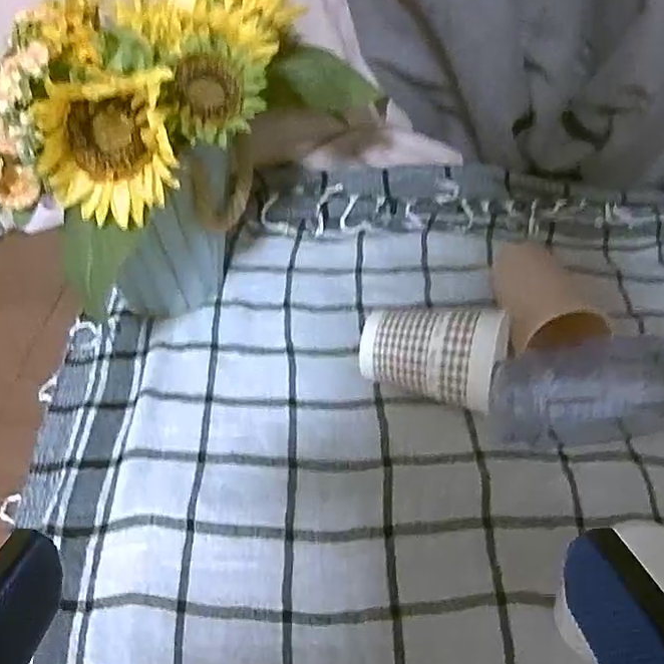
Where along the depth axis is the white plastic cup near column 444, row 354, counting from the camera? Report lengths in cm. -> Roughly 39 centimetres.
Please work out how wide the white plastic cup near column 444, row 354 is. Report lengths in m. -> I'd put it at 0.06 metres.
